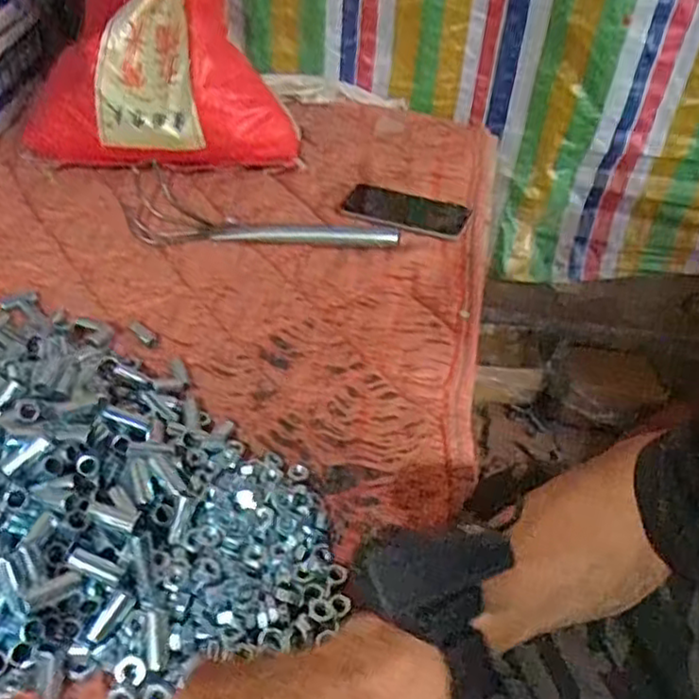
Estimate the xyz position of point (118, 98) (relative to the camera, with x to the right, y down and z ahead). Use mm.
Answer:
(-258, -281, 775)

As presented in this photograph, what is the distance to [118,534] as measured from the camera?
0.429 m

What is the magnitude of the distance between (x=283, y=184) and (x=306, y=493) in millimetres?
445

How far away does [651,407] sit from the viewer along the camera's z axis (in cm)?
122.9

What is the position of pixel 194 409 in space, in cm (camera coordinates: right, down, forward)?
(-12.7, 4.9, 56.8)

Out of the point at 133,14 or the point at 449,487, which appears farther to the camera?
the point at 133,14

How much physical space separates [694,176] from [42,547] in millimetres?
988

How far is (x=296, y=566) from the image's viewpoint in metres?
0.463

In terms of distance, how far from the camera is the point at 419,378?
2.055 feet

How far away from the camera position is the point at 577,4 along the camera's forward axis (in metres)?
0.797

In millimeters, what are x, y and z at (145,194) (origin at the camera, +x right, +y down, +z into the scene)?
(-229, -175, 778)

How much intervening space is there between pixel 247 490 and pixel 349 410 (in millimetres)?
138

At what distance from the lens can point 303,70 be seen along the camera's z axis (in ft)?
3.198

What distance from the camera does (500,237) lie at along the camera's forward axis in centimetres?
110.5

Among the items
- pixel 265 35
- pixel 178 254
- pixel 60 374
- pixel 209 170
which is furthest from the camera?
pixel 265 35

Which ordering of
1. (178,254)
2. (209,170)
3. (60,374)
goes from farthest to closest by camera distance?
(209,170) → (178,254) → (60,374)

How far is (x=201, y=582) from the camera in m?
0.435

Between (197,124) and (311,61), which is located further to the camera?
(311,61)

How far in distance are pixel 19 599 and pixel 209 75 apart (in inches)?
23.15

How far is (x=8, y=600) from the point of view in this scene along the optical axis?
0.392m

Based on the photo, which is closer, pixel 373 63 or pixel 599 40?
pixel 599 40

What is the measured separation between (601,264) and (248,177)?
0.619m

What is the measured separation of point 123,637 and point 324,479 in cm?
18.2
